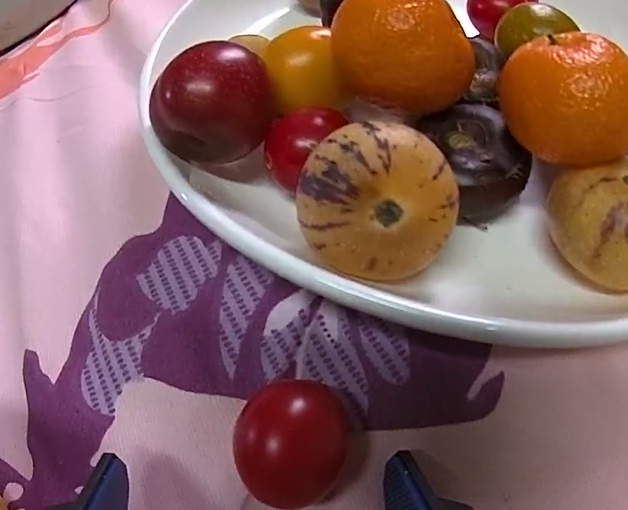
Question: Quick one: depth of the point at (x=623, y=237), in cm?
Answer: Its depth is about 10.5 cm.

Question: Say whether the point at (x=627, y=218) is located less than 6 cm from the camera that shot this. Return a boolean.
Answer: False

Question: Could you figure out which of the point at (x=111, y=308) and the point at (x=86, y=88) is farther away?
Answer: I'd go with the point at (x=86, y=88).

Question: Is the point at (x=364, y=295) nearer to the camera than the point at (x=161, y=315), or the other way round?
Answer: The point at (x=364, y=295) is the nearer one.

Question: Could you estimate how far the point at (x=208, y=442) is from the camera, in cm?
Answer: Close to 12.5 cm.

Question: Estimate the distance that separates the point at (x=623, y=237) and the point at (x=208, y=442). (Unit: cm)
Answer: Approximately 12.9 cm.

